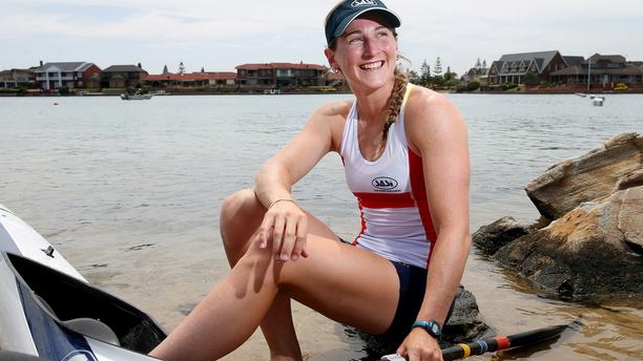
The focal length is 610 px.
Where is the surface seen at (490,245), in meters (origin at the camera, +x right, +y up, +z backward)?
(2.21, -0.85, -7.92)

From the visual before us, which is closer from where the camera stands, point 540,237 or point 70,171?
point 540,237

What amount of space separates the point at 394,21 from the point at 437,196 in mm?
1114

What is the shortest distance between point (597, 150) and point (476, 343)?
615cm

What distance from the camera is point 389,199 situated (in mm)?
3516

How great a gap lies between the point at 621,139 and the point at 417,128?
21.0ft

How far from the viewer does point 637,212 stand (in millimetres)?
5887

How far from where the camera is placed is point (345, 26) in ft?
11.2

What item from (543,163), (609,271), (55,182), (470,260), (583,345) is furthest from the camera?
(543,163)

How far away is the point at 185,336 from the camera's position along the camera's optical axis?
2.94 metres

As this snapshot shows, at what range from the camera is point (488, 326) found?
4.98 m

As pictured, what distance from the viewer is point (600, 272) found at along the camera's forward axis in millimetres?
5950

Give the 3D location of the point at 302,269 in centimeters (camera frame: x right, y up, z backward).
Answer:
(-10, -44, -302)

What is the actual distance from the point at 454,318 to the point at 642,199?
2.61 meters

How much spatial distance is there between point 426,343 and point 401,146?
1157 mm

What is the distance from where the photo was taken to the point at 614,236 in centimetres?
589

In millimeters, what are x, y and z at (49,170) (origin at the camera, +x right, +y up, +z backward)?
(-7814, 287, -17450)

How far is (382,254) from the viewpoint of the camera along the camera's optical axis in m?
3.50

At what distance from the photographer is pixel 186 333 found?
9.67 feet

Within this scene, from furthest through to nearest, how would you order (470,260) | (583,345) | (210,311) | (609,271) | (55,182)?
(55,182)
(470,260)
(609,271)
(583,345)
(210,311)

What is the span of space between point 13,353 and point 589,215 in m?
5.75

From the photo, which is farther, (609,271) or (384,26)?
(609,271)

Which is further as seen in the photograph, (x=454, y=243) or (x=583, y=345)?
(x=583, y=345)
